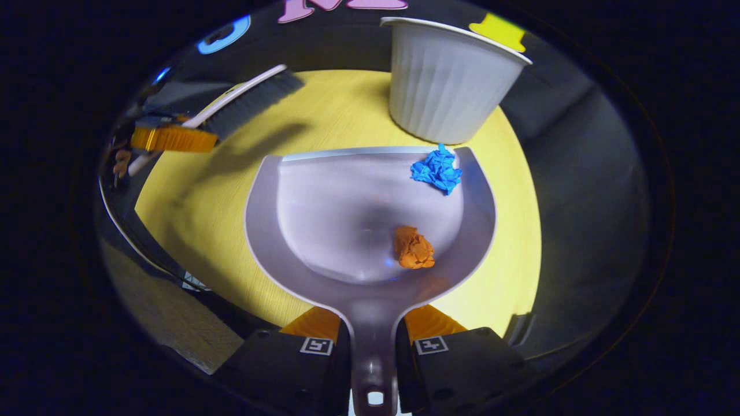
**Give me the direct distance from point (492, 143) to the dustpan at (347, 202). Give it in mm.**
approx. 314 mm

**Give me the direct distance from point (463, 297) to point (384, 78). Give it in mm.**
approx. 572 mm

**Give me the direct distance from point (295, 332) to point (348, 235). Give it in mm.**
approx. 115 mm

**Give me the direct distance from point (250, 214) to point (383, 244). Give it in mm.**
approx. 127 mm

